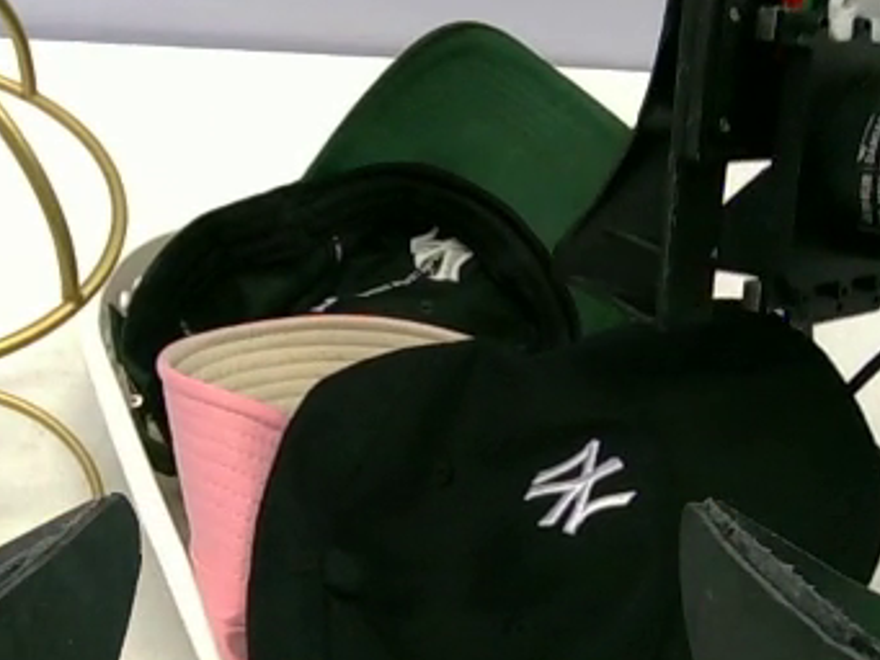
If the black hat at <465, 632> were moved to exactly where the green hat at <465, 104> is, would it look smaller in the photo?
Yes
A list sorted from nearest to farthest from the camera puts the green hat at <465, 104> before the black hat at <465, 632>. Is that order correct or wrong?
Wrong
